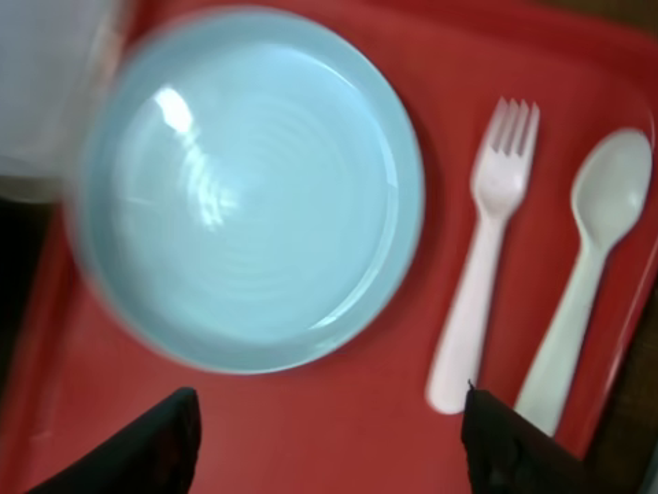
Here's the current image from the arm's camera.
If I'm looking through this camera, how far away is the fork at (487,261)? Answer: 22.6 cm
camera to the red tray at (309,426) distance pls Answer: 24.8 cm
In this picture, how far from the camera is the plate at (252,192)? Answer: 24.9 cm
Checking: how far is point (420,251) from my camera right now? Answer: 23.8 cm
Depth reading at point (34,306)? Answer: 26.5 cm
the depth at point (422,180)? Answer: 22.2 cm
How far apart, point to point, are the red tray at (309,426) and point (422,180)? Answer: 14.7 cm
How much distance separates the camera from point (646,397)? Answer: 22.0 cm
